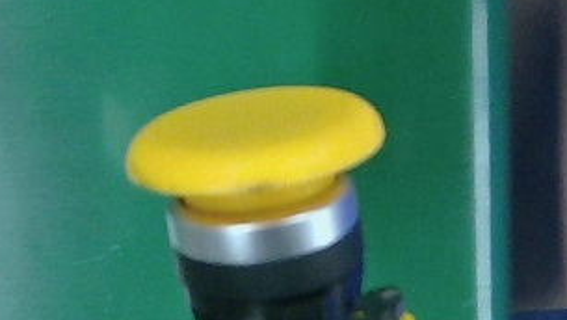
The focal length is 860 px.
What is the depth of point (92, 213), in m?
0.22
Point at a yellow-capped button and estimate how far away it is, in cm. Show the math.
Location: (268, 147)
Opposite edges: (129, 173), (384, 127)
Span in pixels = sqrt((384 - 129)**2 + (173 - 127)**2) = 259 px
Actual span ~ 4.1 cm
Depth = focal length * actual span / span in pixels = 860 * 4.1 / 259 = 13.6 cm
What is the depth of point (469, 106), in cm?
21.7
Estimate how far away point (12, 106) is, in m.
0.22
